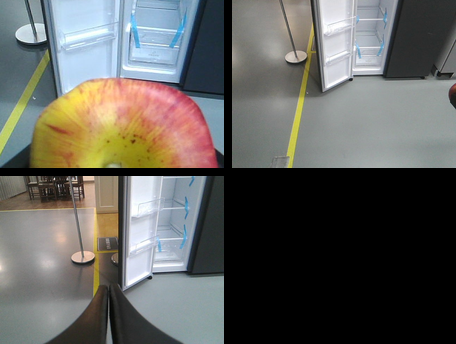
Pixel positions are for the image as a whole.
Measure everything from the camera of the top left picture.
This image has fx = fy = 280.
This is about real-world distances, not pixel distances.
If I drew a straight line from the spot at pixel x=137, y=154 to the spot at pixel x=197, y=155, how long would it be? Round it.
Approximately 2 centimetres
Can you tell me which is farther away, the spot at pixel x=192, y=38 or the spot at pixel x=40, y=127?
The spot at pixel x=192, y=38
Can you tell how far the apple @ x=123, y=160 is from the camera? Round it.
Approximately 9 centimetres
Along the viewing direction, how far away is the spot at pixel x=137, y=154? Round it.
Approximately 9 centimetres
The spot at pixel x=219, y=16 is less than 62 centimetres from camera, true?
No
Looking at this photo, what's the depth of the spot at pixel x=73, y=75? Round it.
Approximately 148 centimetres
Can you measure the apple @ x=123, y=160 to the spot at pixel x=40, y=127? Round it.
Approximately 3 centimetres
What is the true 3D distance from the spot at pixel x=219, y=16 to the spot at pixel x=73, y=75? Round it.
Approximately 78 centimetres
